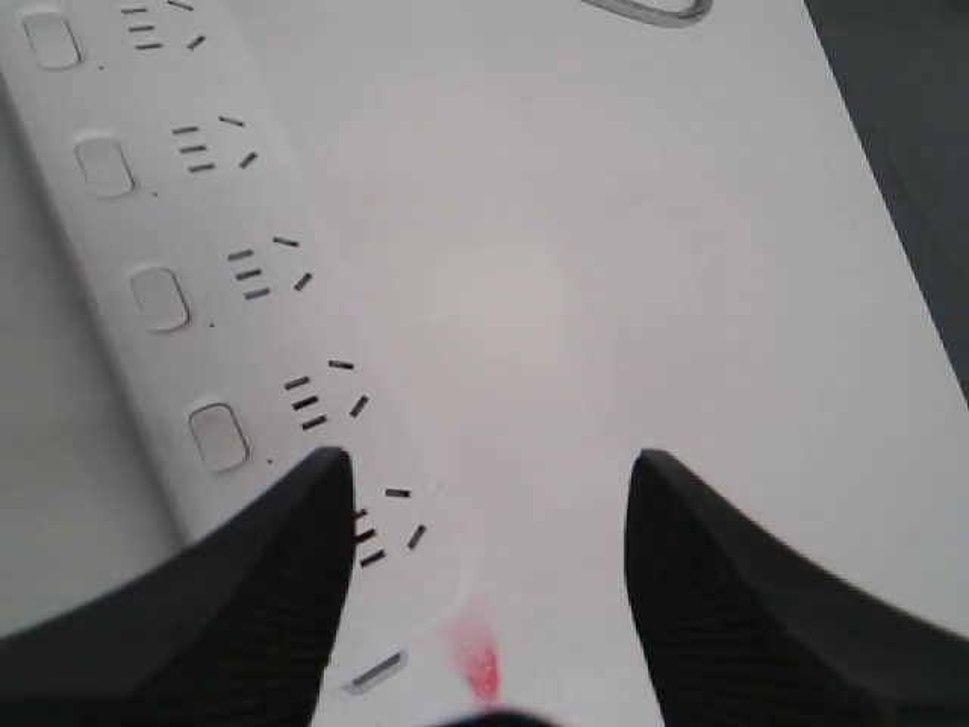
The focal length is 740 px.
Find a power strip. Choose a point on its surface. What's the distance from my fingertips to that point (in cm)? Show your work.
Where the fingertips would meet: pixel (493, 542), depth ≈ 12.0 cm
Power strip: pixel (209, 271), depth ≈ 21.9 cm
Forward = object depth - fingertip depth = 21.9 - 12.0 = 9.9 cm
Right of the fingertips ≈ -8.2 cm
Down from the fingertips ≈ -5.1 cm
Distance = sqrt(forward^2 + right^2 + down^2) = sqrt(9.9^2 + (-8.2)^2 + (-5.1)^2) = 13.8 cm
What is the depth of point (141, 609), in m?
0.07
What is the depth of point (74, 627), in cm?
6.5
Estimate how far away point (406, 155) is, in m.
0.30
